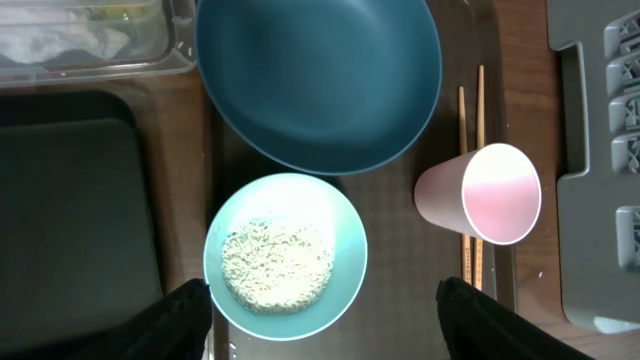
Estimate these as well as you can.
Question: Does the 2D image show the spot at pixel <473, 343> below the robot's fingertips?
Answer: Yes.

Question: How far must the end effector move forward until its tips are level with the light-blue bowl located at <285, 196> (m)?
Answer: Approximately 0.166 m.

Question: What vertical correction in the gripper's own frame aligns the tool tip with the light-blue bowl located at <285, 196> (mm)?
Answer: Down: 58 mm.

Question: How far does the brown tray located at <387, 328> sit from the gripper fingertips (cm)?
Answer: Approximately 24.0 cm.

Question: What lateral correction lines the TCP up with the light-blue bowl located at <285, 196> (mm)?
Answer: Left: 30 mm.

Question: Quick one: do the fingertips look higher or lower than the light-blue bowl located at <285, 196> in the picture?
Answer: Lower.

